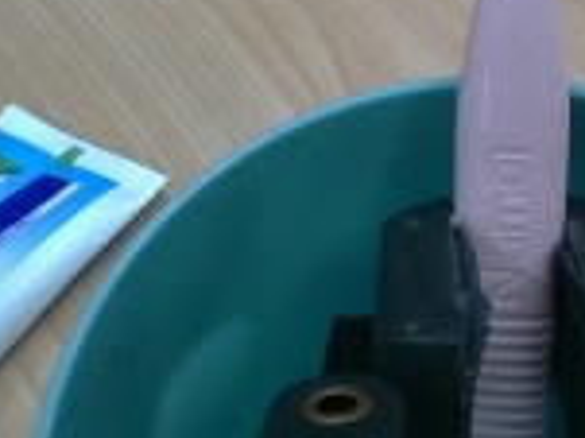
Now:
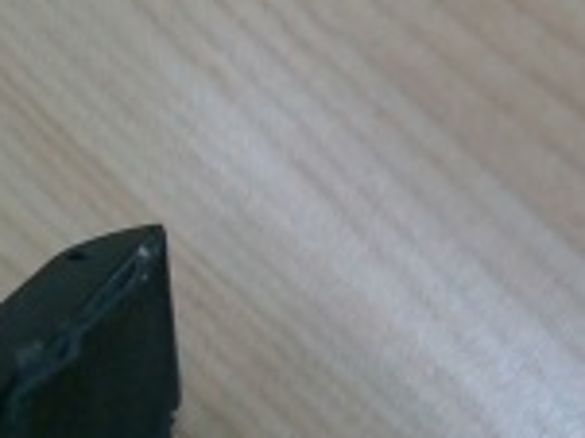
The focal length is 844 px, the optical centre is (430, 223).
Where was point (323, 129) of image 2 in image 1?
out of view
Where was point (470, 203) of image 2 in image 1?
out of view
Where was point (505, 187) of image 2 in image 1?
out of view
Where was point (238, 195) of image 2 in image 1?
out of view
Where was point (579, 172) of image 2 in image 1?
out of view
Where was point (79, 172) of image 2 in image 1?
out of view
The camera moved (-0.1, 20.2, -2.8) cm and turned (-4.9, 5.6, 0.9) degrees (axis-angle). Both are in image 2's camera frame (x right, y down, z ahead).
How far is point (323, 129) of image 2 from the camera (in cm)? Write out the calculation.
Match in image 1: out of view, so can't triangulate
Depth ~ 12.6 cm
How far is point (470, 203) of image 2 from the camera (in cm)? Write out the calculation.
Match in image 1: out of view, so can't triangulate
Depth ~ 12.0 cm
